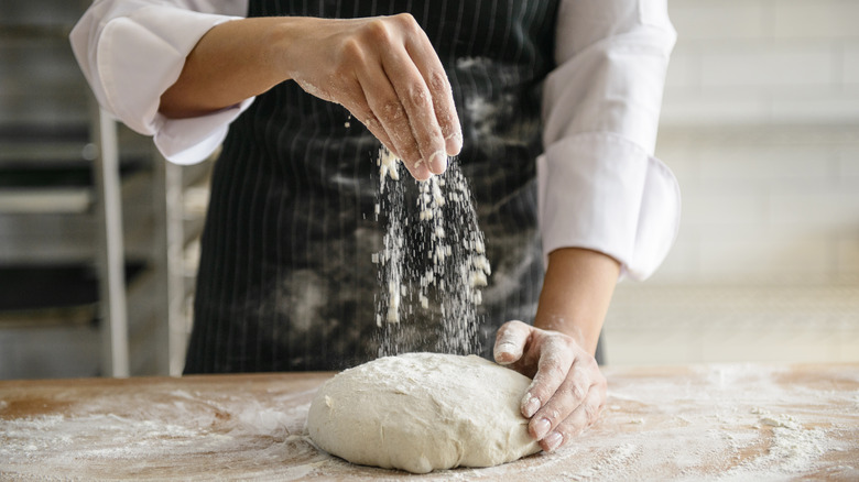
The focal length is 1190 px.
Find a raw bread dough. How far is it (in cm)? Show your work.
Location: (422, 413)
Endpoints: (307, 415), (521, 415)
Size in the image = 521 − 307 = 214 px
True size ≈ 18.5 cm
Depth = focal length × true size ÷ size in the image = 1190 × 18.5 ÷ 214 = 102.9 cm
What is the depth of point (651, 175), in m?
1.270
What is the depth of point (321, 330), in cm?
128.1
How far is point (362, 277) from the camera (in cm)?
126.8
